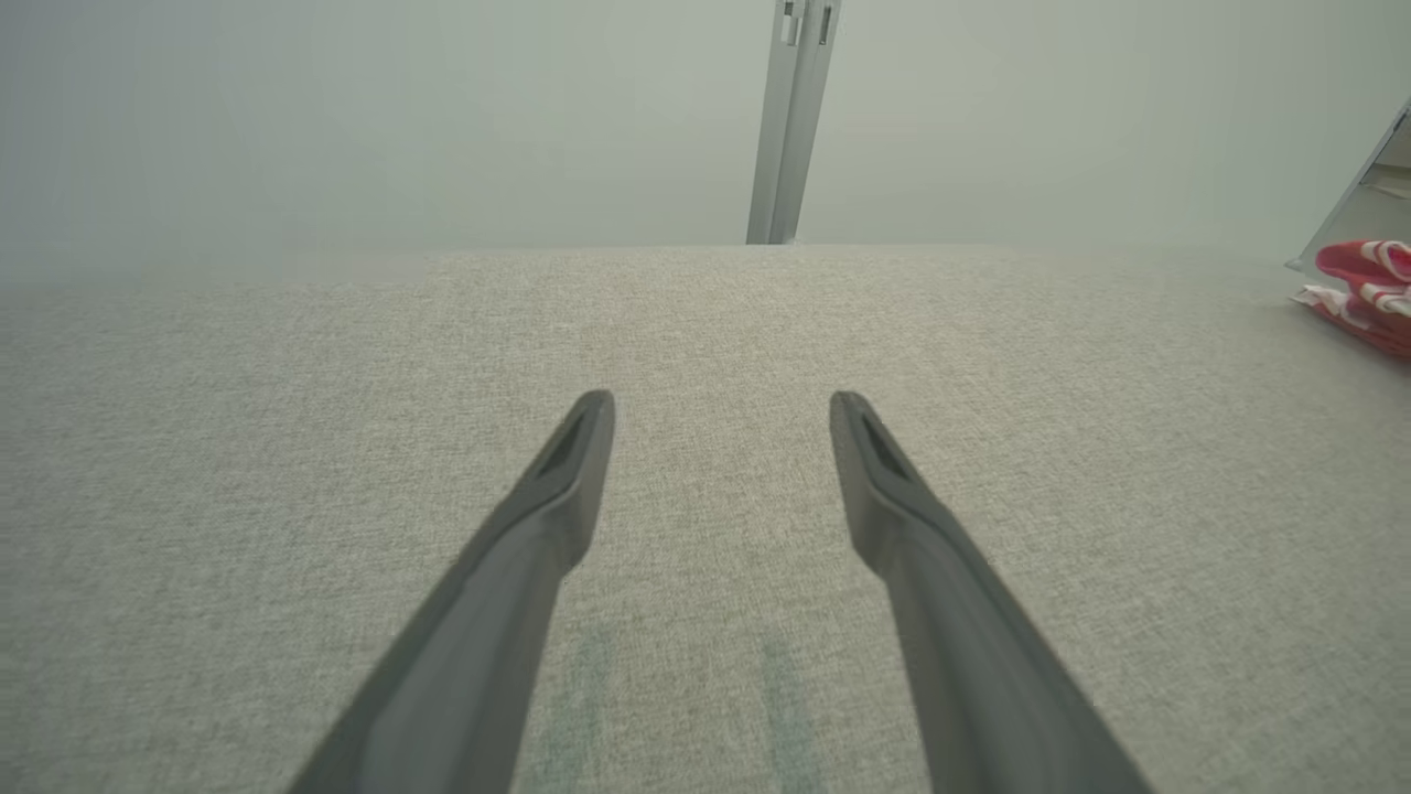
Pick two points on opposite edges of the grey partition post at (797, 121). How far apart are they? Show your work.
Physical span ≈ 6.5 cm
Edges: (762, 117), (817, 124)
Span in pixels = √((817 - 762)² + (124 - 117)²) = 55 px
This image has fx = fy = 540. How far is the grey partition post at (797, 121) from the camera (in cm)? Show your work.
Distance from the camera = focal length × physical span / span in pixels = 540 × 6.5 / 55 = 63.8 cm
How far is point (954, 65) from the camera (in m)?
0.602
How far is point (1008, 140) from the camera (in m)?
0.668
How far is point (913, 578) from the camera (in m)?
0.075
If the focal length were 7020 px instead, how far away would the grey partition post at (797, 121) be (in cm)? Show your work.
Distance from the camera = focal length × physical span / span in pixels = 7020 × 6.5 / 55 = 829.6 cm
